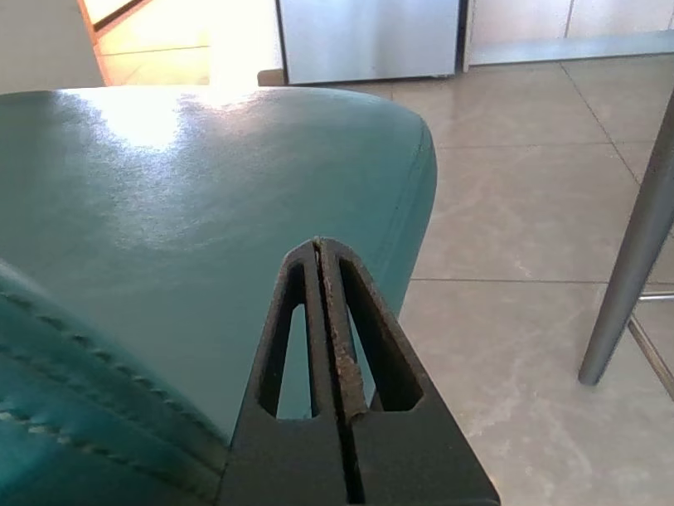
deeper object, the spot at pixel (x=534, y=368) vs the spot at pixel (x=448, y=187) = the spot at pixel (x=448, y=187)
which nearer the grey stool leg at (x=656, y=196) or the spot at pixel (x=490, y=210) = the grey stool leg at (x=656, y=196)
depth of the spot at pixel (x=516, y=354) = 0.977 m
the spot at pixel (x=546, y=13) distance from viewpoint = 1.945 m
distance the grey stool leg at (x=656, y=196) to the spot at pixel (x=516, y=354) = 0.384 m
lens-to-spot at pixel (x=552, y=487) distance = 0.776 m
